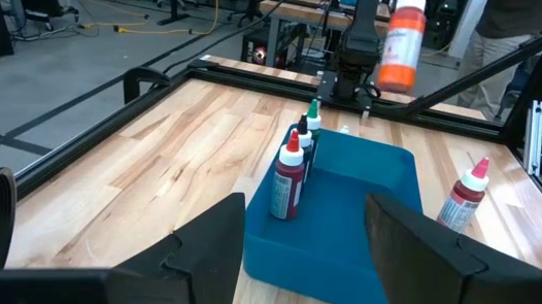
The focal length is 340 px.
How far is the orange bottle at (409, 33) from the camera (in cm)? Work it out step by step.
True span ≈ 3.3 cm
Edges: (388, 30), (422, 36)
Span in pixels = sqrt((422 - 388)^2 + (36 - 30)^2) = 35 px
Depth = focal length * true span / span in pixels = 340 * 3.3 / 35 = 32.1 cm
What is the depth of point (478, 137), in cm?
72.6
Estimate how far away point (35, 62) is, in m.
2.781
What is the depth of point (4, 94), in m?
2.278
